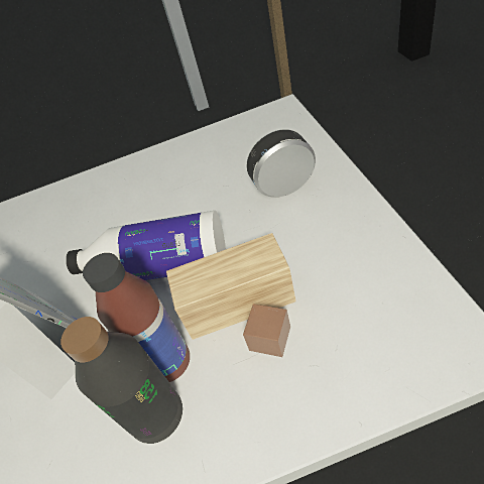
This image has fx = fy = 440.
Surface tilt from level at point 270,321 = 0°
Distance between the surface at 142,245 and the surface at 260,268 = 142 millimeters
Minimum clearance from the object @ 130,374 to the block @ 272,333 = 82 millimeters
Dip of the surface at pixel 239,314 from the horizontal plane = 90°
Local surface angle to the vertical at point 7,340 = 0°
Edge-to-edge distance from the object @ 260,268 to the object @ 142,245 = 10 millimeters
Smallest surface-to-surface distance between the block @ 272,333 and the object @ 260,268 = 6 millimeters
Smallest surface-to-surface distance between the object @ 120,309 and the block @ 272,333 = 63 millimeters
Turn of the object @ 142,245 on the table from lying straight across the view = 2°
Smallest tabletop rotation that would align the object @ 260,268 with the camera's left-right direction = 17°
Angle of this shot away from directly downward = 42°
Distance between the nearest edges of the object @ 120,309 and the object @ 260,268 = 8 millimeters
